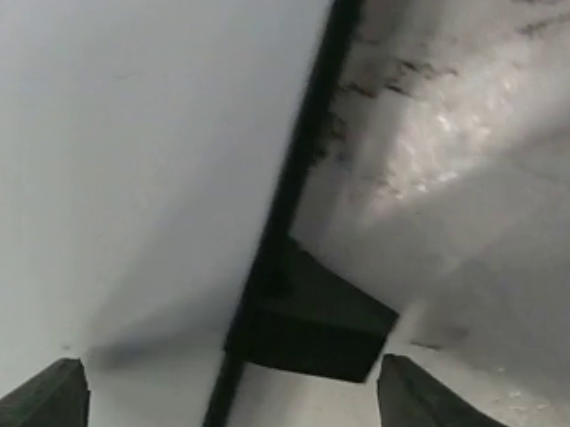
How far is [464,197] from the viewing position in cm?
14.5

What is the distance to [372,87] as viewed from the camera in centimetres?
15.0

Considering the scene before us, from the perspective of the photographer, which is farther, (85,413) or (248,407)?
(248,407)

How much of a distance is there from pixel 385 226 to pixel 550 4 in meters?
0.05

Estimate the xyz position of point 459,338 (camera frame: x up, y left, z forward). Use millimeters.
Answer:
(-27, -37, 153)

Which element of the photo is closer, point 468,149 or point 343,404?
point 468,149

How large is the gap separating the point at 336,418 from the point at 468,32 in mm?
95

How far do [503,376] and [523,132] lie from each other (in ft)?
0.17

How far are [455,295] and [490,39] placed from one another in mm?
51

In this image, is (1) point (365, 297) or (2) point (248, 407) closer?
(1) point (365, 297)

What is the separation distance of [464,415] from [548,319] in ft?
0.15

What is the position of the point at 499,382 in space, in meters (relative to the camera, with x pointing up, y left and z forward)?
(-0.036, -0.045, 0.150)

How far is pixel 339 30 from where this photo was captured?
14.7 centimetres

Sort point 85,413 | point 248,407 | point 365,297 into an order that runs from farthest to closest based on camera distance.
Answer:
1. point 248,407
2. point 365,297
3. point 85,413

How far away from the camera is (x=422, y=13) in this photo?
14.2 cm

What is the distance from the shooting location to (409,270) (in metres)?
0.15

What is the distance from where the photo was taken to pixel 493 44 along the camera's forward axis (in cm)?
13.6

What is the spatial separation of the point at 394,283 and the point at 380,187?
21 millimetres

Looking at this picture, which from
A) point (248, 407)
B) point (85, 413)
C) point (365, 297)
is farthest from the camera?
point (248, 407)

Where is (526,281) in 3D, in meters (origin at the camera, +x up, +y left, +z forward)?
(-0.013, -0.048, 0.142)

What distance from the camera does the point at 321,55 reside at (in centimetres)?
14.8

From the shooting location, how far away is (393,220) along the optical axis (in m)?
0.15

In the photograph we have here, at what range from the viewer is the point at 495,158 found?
0.461 feet
